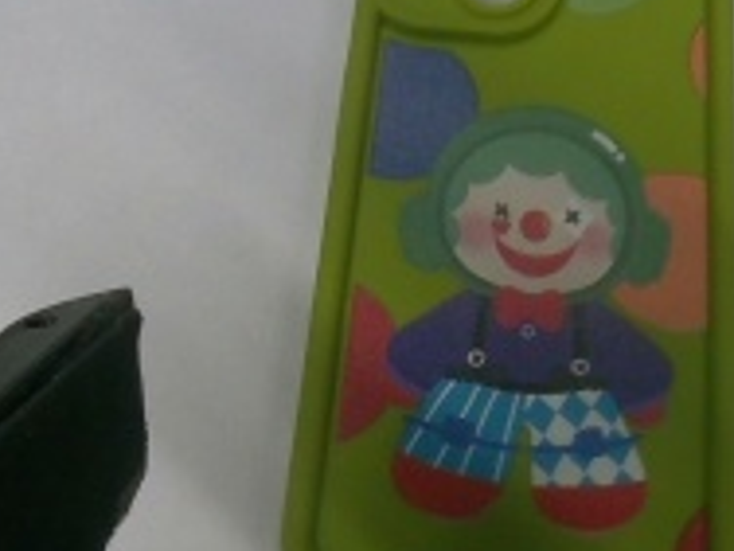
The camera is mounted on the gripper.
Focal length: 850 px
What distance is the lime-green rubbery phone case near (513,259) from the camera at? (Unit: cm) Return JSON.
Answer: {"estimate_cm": 15.4}
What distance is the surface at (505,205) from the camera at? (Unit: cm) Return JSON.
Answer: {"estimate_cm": 15.7}
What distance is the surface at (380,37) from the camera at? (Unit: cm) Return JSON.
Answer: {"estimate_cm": 16.9}
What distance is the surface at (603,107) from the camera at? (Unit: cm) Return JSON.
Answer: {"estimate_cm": 16.1}
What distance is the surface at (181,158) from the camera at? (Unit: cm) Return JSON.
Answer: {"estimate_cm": 17.6}
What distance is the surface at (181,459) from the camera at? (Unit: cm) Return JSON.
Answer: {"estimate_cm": 15.8}
